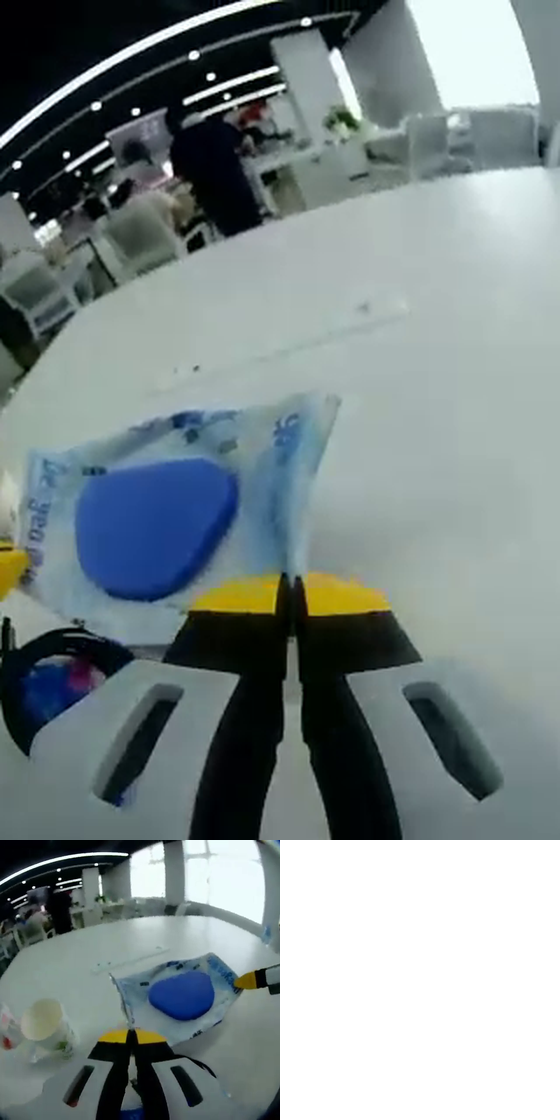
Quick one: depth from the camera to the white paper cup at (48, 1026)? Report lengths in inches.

around 4.4 inches

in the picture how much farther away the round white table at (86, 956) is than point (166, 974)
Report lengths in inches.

around 8.0 inches

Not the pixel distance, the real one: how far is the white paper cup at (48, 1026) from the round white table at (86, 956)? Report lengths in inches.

around 13.1 inches

